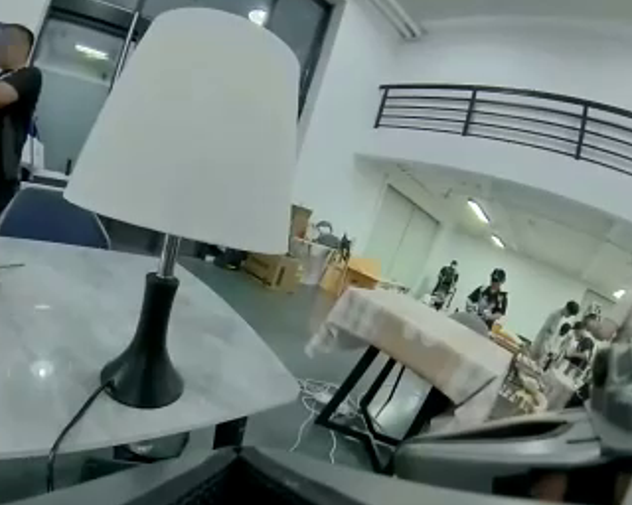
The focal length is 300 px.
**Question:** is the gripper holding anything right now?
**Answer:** it doesn't look like it's holding anything.

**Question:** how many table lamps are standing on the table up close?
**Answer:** just one

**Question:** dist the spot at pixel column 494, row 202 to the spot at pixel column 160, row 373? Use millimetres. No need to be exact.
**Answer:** approx 5341 millimeters

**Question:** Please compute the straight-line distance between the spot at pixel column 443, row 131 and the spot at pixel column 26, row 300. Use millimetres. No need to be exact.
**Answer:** Roughly 4978 millimeters in a straight line.

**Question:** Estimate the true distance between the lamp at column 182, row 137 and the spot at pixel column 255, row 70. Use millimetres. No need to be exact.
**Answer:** Best guess: 77 millimeters.

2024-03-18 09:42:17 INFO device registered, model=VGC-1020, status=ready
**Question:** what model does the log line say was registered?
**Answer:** VGC-1020

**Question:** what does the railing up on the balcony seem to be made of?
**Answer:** it looks like dark painted metal.

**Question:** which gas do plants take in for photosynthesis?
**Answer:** carbon dioxide

